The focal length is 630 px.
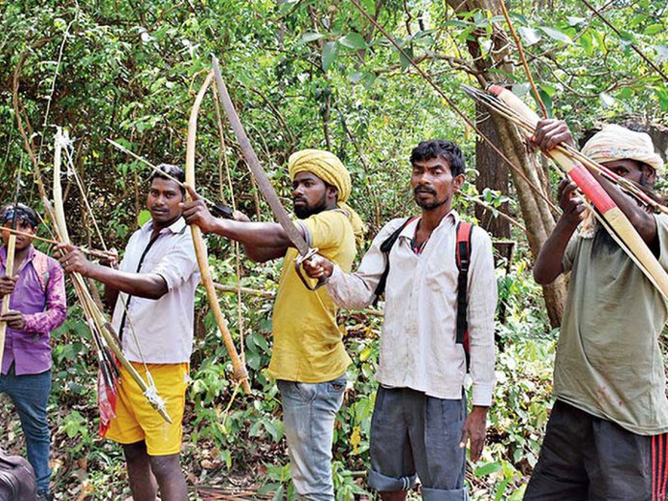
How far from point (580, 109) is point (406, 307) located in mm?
5428

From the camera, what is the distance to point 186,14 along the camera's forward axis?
17.3 ft

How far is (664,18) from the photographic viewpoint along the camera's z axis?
12.4 feet

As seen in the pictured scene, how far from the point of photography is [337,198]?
9.66 ft

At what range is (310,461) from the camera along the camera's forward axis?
9.13 ft

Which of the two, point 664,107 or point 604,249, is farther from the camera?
point 664,107

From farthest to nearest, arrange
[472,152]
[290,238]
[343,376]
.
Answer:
[472,152] > [343,376] > [290,238]

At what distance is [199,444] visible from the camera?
4.33 metres

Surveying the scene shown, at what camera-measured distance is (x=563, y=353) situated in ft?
8.13

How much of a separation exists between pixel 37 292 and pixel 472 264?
2.54m

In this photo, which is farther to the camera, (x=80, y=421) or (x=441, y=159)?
(x=80, y=421)

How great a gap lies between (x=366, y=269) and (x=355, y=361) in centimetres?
138

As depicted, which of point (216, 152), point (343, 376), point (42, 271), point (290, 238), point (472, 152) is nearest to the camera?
point (290, 238)

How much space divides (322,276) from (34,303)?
2.06 meters

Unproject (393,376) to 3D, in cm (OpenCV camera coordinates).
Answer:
(24, 51, 257)

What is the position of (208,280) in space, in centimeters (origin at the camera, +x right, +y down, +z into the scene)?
(-46, 11, 231)

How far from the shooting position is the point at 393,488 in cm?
258

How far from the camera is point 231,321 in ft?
13.9

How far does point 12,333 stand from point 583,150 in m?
3.07

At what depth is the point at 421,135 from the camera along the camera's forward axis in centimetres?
692

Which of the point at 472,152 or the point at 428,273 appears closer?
the point at 428,273

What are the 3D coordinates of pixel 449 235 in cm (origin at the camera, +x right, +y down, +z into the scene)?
(47, -6, 256)

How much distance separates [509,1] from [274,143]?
15.0ft
